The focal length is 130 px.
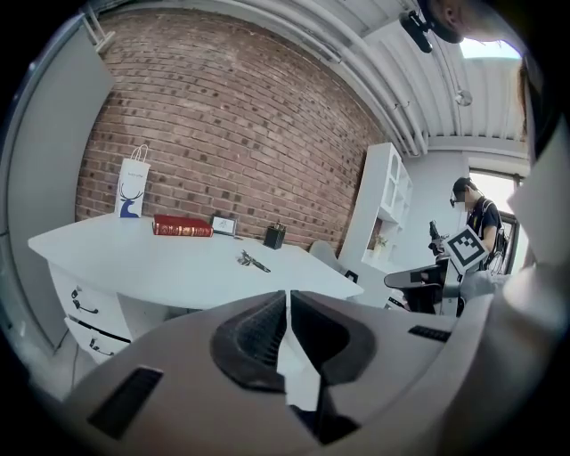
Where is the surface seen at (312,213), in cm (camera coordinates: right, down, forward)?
(21.9, -10.6, 106.5)

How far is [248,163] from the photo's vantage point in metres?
0.763

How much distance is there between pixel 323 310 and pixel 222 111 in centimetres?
99.3

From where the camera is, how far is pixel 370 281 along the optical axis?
3.041 feet

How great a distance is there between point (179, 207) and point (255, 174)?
1.604 feet

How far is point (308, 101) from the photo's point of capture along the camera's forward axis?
827 mm

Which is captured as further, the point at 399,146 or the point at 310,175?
the point at 399,146

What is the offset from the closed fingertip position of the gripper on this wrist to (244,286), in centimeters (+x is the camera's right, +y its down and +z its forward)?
(-12.0, 11.3, 23.7)

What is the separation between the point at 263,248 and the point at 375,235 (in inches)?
58.11

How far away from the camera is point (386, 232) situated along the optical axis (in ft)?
4.747

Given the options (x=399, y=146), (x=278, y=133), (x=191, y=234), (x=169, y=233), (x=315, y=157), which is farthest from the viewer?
(x=399, y=146)

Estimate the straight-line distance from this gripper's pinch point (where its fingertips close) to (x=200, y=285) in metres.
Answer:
0.294

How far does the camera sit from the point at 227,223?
758mm

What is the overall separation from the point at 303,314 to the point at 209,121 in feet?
3.132

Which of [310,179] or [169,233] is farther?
[310,179]

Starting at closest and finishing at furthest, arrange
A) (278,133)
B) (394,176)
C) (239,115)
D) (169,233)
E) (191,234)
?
(169,233) < (191,234) < (239,115) < (278,133) < (394,176)

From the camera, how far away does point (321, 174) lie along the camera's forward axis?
3.365 ft

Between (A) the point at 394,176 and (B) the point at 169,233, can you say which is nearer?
(B) the point at 169,233

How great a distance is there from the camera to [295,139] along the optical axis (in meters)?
0.859

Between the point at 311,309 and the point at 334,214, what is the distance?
47.19 inches

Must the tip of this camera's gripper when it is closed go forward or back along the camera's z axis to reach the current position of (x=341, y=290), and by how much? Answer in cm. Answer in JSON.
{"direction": "forward", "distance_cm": 36.0}

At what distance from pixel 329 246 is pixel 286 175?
729 mm

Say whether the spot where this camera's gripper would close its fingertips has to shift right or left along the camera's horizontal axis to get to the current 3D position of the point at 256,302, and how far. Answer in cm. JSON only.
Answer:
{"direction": "left", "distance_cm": 2.7}

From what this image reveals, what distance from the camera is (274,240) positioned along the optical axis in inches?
29.37

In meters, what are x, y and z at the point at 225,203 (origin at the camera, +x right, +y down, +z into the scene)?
(-0.353, -0.137, 0.758)

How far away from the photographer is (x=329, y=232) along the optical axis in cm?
120.3

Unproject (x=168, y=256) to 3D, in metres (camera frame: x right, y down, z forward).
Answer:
(-0.361, 0.092, 0.336)
